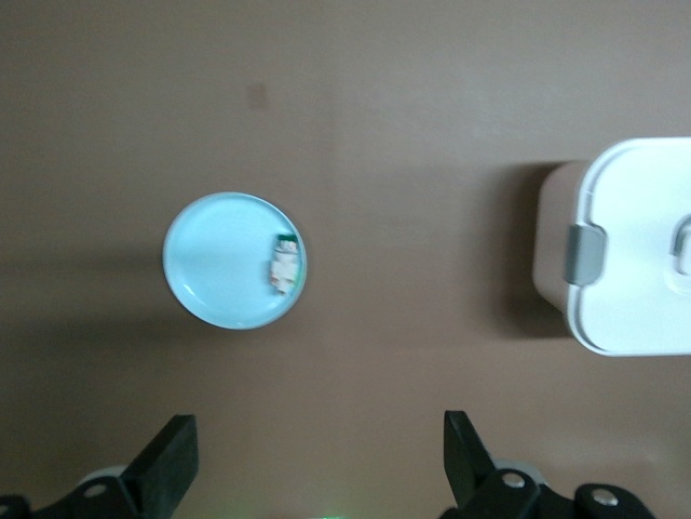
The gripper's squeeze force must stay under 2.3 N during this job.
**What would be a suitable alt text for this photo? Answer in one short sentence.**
A small item with a green end rests on a light blue plate, with a white-lidded container to the right and black gripper fingers below.

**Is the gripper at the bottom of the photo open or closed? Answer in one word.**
Open

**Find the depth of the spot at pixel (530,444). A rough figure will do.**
about 66 centimetres

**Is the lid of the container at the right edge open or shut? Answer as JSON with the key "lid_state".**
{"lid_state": "shut"}

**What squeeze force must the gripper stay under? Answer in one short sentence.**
The gripper must stay under 2.3 N.

